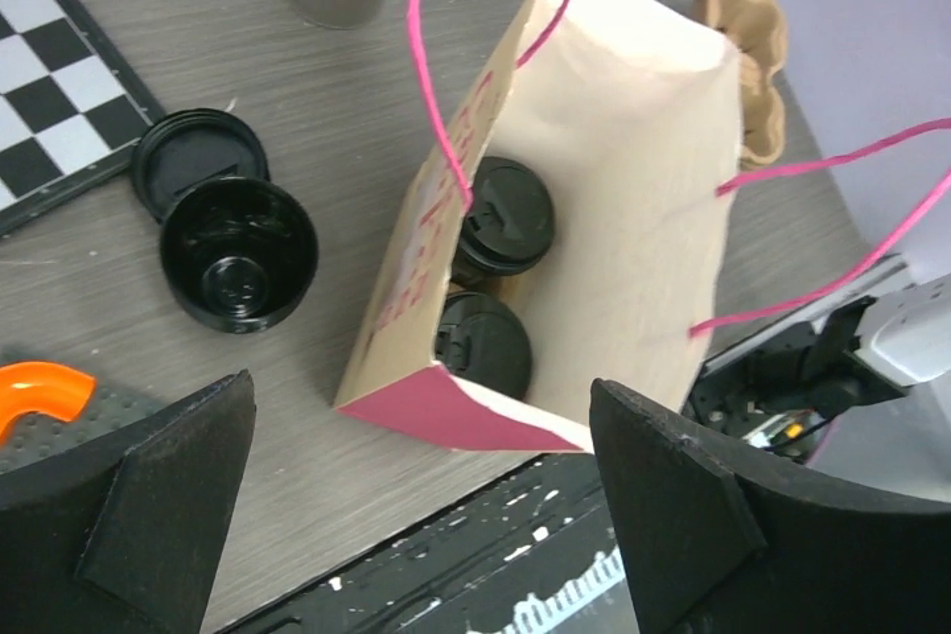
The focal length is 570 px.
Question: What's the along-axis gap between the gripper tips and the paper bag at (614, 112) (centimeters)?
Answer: about 24.0 centimeters

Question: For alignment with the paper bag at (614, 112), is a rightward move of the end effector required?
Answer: yes

